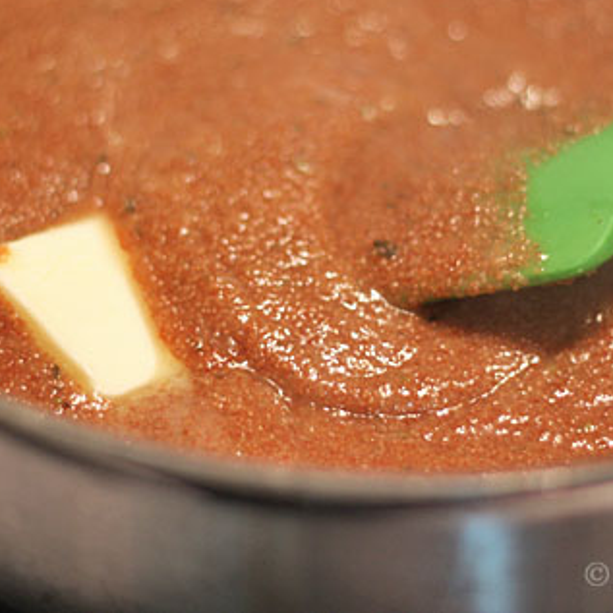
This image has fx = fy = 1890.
Query: Give me the range from the camera to the melting butter. Measure in cm. A rough figure will do.
Result: About 40 centimetres
Query: Distance of the point at <586, 35> from the lens? Measure in cm. A rough figure will do.
Result: About 49 centimetres
Query: What is the distance between the camera and the spatula head? Measure in cm. A rough figure will do.
Result: About 42 centimetres
Query: Tell me the distance from the viewpoint to the point at <563, 316>. Measure in cm. A rough figure will do.
Result: About 42 centimetres
Query: What's the camera depth reading for the point at <175, 252>? Measure in cm. A rough figure will do.
Result: About 43 centimetres
Query: Please compute the straight-line distance between the point at <586, 35> and the melting butter at <82, 304>. Measure in cm. A rough figure will do.
Result: About 16 centimetres
Query: What's the distance from my viewpoint to the point at <105, 370>? Measure in cm. A rough figure will do.
Result: About 40 centimetres
